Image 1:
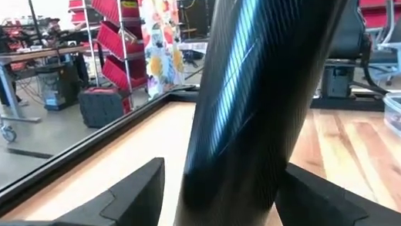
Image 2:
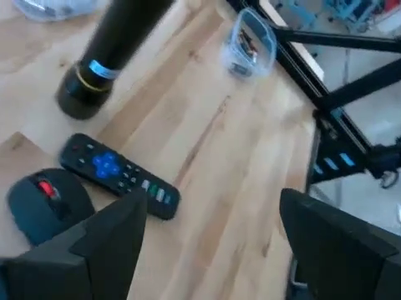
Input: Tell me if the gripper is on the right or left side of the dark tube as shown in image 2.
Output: right
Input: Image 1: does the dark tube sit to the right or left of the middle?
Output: right
